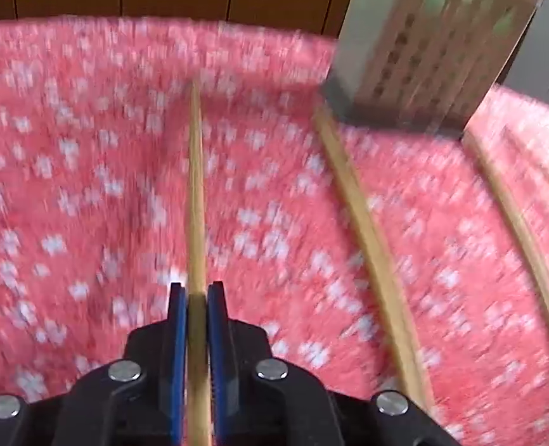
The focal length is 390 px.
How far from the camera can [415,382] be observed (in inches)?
6.11

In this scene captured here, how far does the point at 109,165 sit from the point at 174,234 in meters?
0.06

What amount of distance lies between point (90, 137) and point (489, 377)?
0.26m

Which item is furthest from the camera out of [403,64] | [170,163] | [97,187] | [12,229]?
[403,64]

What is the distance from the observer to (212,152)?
217 mm

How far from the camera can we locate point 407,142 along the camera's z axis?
0.28 m

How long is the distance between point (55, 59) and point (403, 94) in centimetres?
25.8

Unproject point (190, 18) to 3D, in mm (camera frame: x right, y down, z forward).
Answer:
(-270, -720, 1211)

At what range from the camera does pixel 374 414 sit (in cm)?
7.1

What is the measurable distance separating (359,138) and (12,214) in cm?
22.1

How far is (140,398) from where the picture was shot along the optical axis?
0.07m

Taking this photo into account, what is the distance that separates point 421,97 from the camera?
10.27 inches

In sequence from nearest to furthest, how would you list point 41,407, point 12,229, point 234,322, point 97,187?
point 41,407, point 234,322, point 12,229, point 97,187

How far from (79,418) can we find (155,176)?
15.1 centimetres

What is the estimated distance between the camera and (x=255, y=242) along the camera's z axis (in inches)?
7.28

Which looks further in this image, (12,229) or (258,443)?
(12,229)

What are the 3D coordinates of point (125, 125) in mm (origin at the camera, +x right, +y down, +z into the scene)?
(-87, -58, 213)

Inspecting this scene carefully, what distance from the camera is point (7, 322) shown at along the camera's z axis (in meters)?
0.12

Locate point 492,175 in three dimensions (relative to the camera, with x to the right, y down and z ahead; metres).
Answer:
(0.181, -0.035, 0.283)

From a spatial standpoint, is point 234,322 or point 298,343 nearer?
point 234,322

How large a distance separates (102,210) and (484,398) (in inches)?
8.34

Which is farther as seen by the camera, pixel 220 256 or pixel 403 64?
pixel 403 64

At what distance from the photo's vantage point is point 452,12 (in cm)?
20.4
